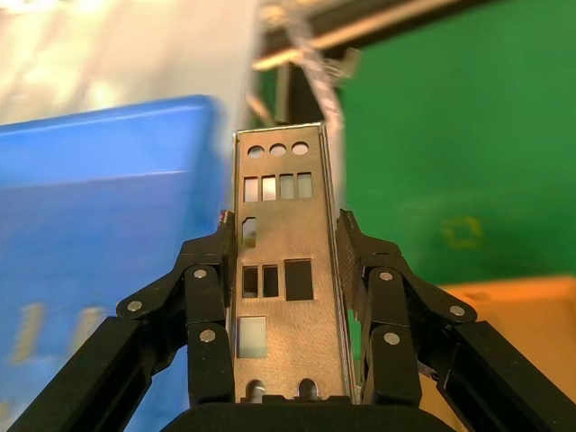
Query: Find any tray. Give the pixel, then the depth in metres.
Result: 48,226, 0.338 m
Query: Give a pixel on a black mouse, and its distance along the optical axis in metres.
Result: This photo doesn't show any black mouse.
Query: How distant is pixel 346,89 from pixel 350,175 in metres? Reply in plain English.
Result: It comes to 0.192 m.
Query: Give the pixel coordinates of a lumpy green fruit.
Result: I can't find the lumpy green fruit in this picture.
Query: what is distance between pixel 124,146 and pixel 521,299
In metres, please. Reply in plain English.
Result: I get 0.428 m.
